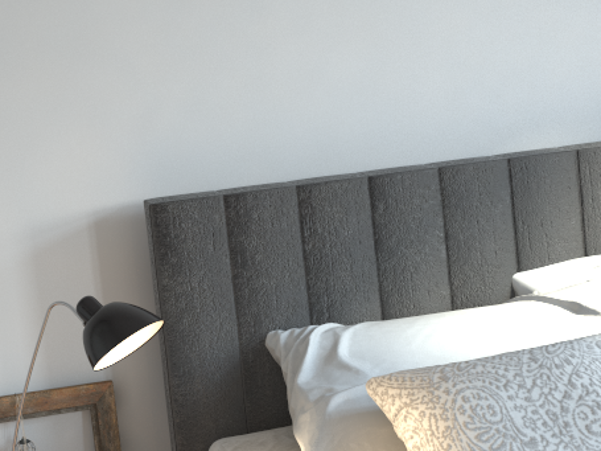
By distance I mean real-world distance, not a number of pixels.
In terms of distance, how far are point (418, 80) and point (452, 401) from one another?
0.97 metres

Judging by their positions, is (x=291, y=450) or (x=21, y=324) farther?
(x=21, y=324)

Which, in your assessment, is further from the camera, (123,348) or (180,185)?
(180,185)

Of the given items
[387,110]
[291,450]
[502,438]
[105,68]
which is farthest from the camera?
[387,110]

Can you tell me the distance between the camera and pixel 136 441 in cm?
279

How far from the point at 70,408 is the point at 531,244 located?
3.72ft

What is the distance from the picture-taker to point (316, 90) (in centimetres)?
280

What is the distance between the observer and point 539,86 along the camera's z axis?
2.94 metres

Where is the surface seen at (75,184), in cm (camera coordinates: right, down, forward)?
(-52, -9, 268)

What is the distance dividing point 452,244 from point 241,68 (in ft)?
2.08

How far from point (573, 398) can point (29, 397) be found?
1.21 metres

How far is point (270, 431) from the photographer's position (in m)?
2.61

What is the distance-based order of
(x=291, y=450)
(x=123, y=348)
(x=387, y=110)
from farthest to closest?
(x=387, y=110), (x=291, y=450), (x=123, y=348)

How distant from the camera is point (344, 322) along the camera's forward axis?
2.71 meters

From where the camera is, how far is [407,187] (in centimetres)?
271

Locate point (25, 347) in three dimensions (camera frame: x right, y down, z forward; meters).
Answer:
(-0.64, 0.28, 2.69)

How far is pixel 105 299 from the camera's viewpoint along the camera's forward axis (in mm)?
2727

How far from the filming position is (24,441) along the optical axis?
2.67 meters

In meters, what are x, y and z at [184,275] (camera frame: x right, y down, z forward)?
(-0.26, 0.11, 2.60)

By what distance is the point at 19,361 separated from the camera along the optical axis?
2.69 m

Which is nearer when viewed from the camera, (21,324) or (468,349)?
(468,349)

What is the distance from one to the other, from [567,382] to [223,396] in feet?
2.63

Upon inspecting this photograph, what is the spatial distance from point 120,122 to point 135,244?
0.94 feet
